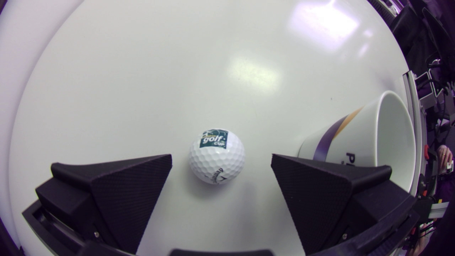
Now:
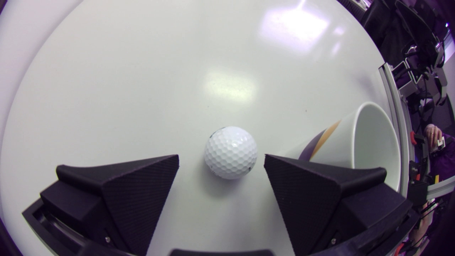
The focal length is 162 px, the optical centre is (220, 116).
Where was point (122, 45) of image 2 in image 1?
[156, 22]
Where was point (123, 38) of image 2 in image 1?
[157, 16]
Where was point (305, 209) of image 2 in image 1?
on the gripper
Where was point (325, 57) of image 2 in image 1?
[352, 56]
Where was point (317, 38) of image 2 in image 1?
[346, 36]
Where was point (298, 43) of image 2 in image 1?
[327, 38]
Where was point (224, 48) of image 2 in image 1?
[257, 33]
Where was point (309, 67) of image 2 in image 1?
[337, 63]
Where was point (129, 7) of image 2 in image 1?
out of view
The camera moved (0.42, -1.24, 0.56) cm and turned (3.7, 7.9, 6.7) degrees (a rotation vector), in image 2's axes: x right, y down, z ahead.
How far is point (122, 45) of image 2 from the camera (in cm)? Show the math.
Same point in image 1: (156, 22)
Lens distortion: too large to triangulate
Estimated depth ≈ 18.3 cm
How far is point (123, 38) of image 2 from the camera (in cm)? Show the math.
Same point in image 1: (157, 16)
Lens distortion: too large to triangulate
Estimated depth ≈ 18.8 cm
